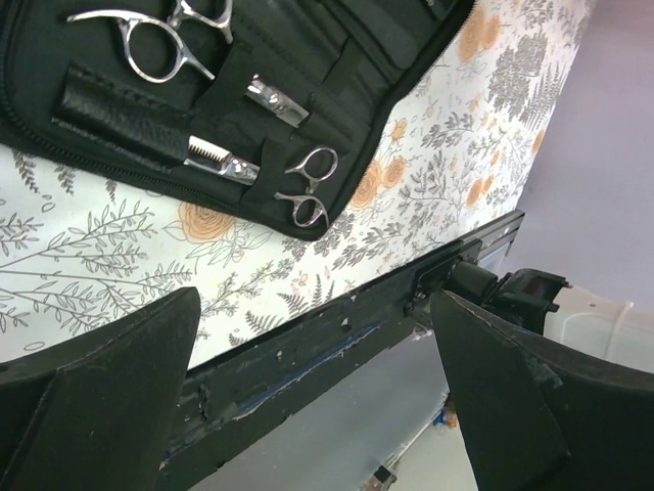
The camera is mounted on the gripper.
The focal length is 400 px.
Q: lateral offset of the case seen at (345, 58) from the end effector's fingertips. Answer in centimeters. Answer in JSON. Count right as positive. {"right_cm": 1.7}
Before grasping the scissors seen at (128, 19), should you move the gripper right? Answer in JSON. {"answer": false}
Tell me the along-axis distance from the gripper's tips to the scissors seen at (128, 19). Answer in centimeters. Answer in JSON. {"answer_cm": 7.6}
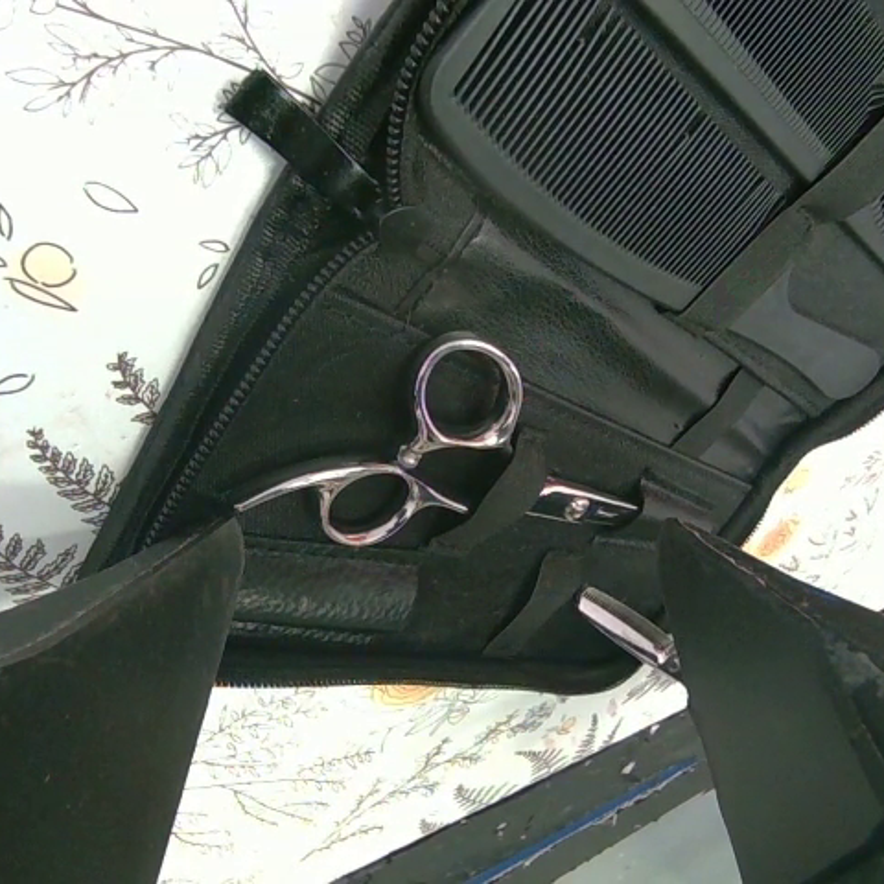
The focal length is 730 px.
Q: lateral offset of the scissors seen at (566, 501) from the end effector's fingertips. Answer in centimeters. Answer in JSON. Count right as positive. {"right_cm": 3.2}
Tell me the along-axis distance from the gripper's tips to the scissors. Answer in centimeters. Answer in JSON. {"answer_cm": 3.6}
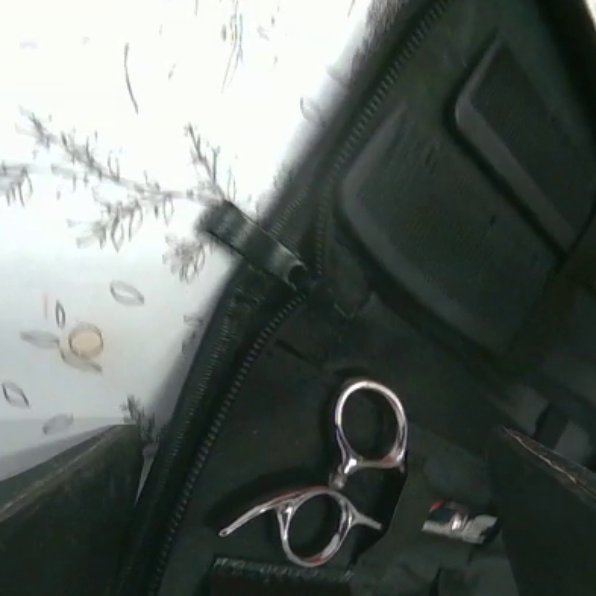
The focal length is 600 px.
Q: lateral offset of the scissors seen at (287, 504) from the end effector's fingertips. Answer in centimeters. Answer in JSON. Count right as positive. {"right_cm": -0.8}
